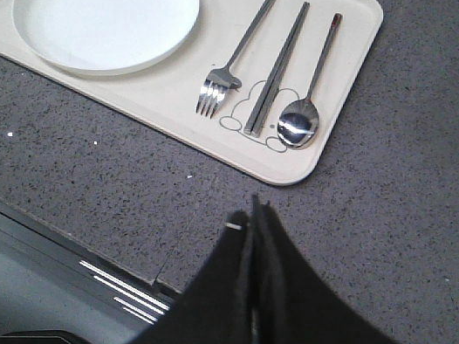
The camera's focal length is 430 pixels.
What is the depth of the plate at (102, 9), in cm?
42.5
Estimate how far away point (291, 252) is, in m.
0.089
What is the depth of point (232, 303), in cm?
7.2
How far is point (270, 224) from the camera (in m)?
0.102
